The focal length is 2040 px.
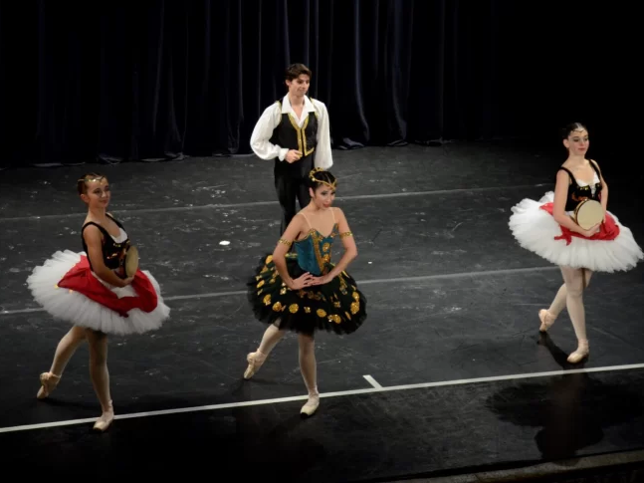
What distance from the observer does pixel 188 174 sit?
18.3m

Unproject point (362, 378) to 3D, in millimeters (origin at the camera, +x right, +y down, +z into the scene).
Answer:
(210, 705, 10469)

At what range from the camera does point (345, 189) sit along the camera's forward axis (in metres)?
17.3

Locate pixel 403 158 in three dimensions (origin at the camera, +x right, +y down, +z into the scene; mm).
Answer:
(779, -789, 19470)

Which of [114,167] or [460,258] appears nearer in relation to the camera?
[460,258]

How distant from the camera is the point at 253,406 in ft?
32.3

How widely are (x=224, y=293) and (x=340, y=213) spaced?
3.26m

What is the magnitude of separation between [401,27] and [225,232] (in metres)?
5.74

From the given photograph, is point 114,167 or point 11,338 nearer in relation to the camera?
point 11,338

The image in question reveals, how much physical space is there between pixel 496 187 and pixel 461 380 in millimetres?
7094

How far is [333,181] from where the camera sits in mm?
9359

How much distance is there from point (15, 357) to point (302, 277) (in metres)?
2.22

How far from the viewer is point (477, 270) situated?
1351 cm

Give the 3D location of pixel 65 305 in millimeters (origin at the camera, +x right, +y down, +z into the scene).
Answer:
(-1136, 282, 9014)

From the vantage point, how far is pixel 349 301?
9469 millimetres

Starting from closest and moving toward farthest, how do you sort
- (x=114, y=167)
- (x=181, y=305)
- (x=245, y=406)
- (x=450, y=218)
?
(x=245, y=406)
(x=181, y=305)
(x=450, y=218)
(x=114, y=167)

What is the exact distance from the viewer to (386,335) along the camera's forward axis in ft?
37.8

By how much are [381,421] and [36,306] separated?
337cm

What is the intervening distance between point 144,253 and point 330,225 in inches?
190

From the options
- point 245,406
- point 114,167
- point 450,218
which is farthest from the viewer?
point 114,167

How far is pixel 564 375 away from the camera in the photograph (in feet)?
34.5

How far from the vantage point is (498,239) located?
1475 cm

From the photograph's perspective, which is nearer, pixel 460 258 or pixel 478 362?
pixel 478 362
